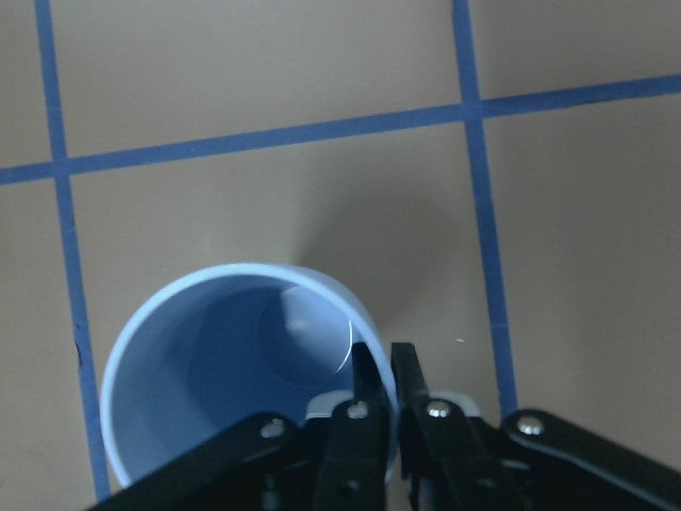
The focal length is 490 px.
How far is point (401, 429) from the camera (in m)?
0.125
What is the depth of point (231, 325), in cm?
21.3
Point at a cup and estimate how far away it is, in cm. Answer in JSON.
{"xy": [229, 367], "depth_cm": 20.9}
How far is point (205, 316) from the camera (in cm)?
19.1
